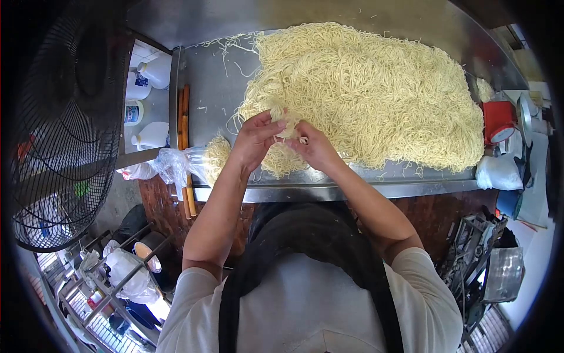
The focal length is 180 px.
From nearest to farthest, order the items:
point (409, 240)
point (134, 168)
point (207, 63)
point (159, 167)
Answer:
point (409, 240)
point (159, 167)
point (207, 63)
point (134, 168)

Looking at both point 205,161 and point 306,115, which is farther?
point 205,161

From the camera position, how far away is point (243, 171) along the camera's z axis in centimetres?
34.0

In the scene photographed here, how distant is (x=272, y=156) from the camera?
54.1cm

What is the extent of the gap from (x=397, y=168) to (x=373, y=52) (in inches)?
16.23

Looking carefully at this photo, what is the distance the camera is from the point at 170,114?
53.1cm

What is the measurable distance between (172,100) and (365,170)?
2.414 ft

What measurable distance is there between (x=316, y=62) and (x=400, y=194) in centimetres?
54.2

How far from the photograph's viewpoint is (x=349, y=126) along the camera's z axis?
0.479 metres

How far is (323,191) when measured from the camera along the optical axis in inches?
22.91

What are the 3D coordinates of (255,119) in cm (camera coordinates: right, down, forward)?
(-6.3, -11.7, 35.1)

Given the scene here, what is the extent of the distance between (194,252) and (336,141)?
48.9 centimetres

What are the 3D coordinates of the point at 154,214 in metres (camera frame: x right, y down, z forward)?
(-1.483, 0.422, 1.615)

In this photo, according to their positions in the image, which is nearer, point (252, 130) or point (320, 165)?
point (252, 130)

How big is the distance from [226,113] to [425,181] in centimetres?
80.3

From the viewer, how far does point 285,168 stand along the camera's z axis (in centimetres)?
55.4

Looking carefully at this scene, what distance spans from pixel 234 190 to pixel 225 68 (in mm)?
452

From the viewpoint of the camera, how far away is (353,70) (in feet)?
1.262

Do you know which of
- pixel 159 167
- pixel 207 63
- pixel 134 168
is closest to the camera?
pixel 159 167

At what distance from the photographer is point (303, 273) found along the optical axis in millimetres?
216

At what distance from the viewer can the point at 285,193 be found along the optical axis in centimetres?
58.3

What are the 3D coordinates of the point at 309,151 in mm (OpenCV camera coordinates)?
(50, -52, 376)
